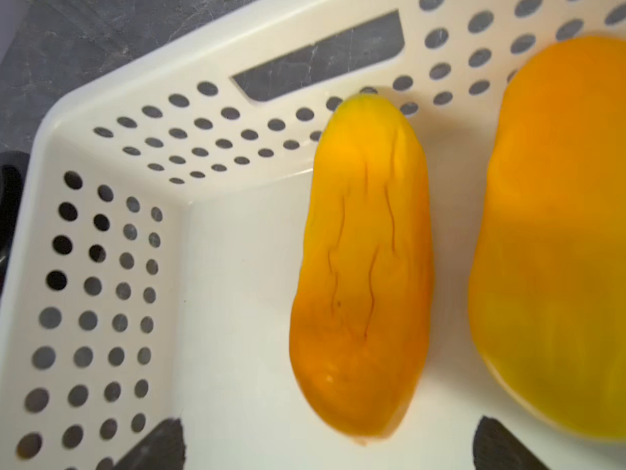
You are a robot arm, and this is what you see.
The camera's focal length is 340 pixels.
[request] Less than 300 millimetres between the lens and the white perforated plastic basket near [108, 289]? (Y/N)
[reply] Y
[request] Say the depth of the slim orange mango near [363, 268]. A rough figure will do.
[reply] 11 centimetres, roughly.
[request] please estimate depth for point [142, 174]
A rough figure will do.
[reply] It's roughly 19 centimetres from the lens.
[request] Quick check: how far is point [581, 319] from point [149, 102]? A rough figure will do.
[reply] Around 17 centimetres.
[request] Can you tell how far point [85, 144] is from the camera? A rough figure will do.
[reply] I'd estimate 17 centimetres.
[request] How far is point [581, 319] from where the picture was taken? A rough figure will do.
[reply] Roughly 9 centimetres from the viewpoint.
